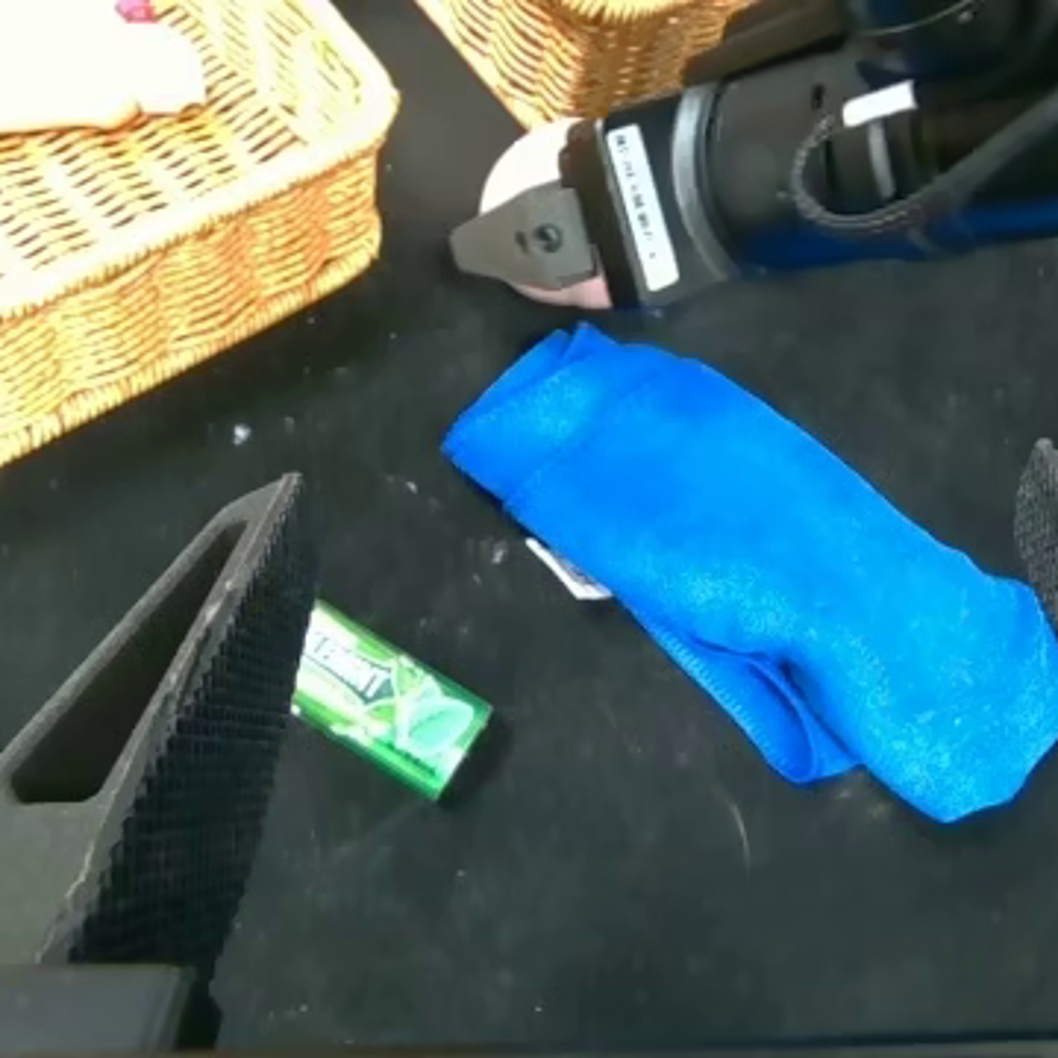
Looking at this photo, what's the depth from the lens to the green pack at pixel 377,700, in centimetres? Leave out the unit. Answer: 26.6
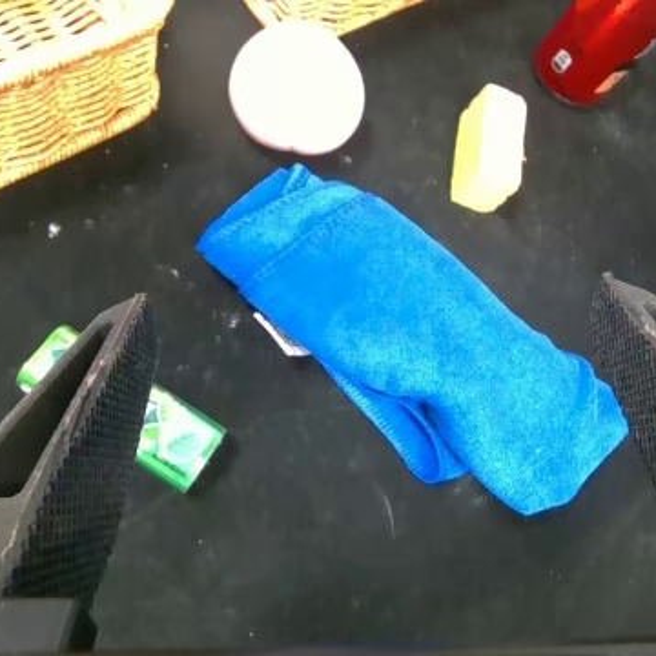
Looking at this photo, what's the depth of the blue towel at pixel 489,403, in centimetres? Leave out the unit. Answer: 24.6
